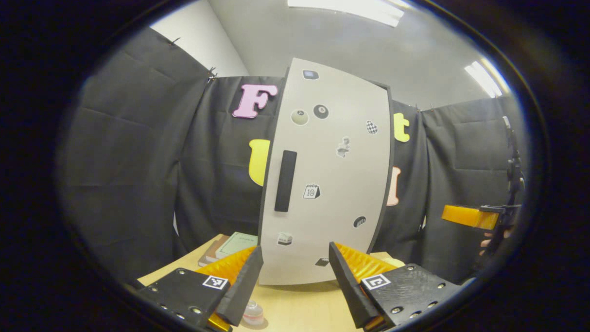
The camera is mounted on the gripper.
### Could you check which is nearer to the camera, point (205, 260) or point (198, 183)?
Point (205, 260) is closest.

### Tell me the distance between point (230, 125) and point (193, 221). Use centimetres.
They're about 78.9cm apart.

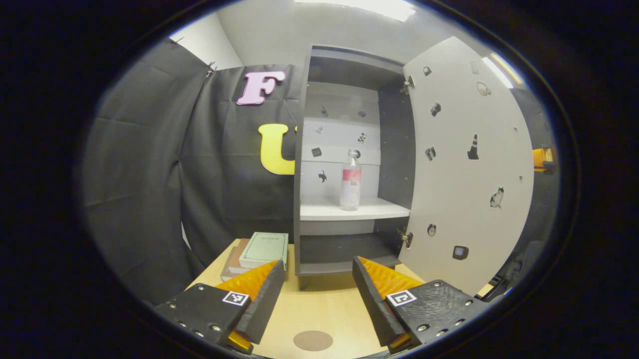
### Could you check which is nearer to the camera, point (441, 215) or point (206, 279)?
Point (441, 215) is closest.

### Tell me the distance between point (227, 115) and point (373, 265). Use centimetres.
They're about 97.9cm apart.

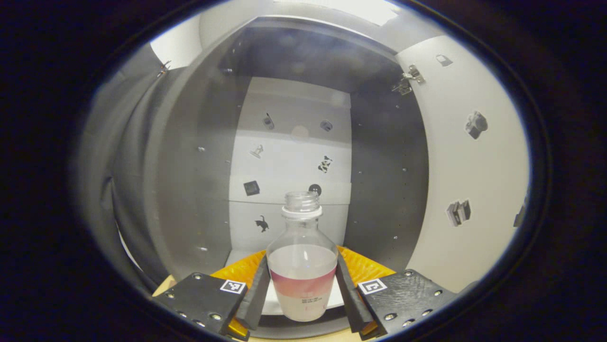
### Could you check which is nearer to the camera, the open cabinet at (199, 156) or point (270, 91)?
The open cabinet at (199, 156) is closest.

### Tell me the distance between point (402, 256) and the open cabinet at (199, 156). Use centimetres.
They're about 40.0cm apart.

